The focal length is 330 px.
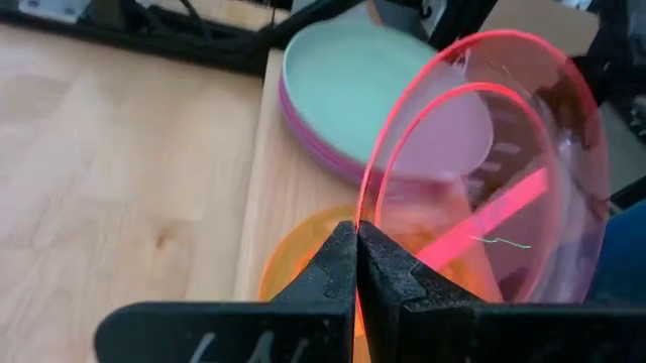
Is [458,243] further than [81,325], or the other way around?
[81,325]

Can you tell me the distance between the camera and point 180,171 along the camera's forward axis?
11.19 inches

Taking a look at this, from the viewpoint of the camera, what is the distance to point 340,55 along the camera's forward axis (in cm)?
31.2

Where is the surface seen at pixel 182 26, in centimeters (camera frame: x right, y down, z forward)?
(-16.7, -18.4, 37.8)

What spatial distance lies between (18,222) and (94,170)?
59mm

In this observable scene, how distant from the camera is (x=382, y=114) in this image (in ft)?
0.954

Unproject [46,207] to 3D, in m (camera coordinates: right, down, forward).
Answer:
(-0.203, 0.016, 0.235)

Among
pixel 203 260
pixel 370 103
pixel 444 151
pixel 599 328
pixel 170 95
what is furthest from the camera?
pixel 170 95

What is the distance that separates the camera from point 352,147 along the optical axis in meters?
0.249

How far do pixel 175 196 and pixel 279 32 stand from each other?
0.688ft

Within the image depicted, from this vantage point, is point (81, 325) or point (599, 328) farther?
point (81, 325)

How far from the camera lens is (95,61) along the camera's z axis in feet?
1.103

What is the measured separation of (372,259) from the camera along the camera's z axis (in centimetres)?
7.9

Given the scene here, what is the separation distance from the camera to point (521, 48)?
0.481ft

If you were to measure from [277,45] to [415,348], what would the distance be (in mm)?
367

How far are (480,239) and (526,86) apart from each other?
0.247 ft

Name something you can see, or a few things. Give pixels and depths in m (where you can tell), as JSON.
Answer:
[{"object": "red-pink plate", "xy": [505, 172], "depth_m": 0.154}, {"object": "orange plate", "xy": [302, 256]}, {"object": "shelf", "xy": [278, 192], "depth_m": 0.243}, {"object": "magenta plate", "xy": [314, 151], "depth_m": 0.256}]

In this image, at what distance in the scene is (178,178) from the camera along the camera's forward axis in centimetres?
27.9
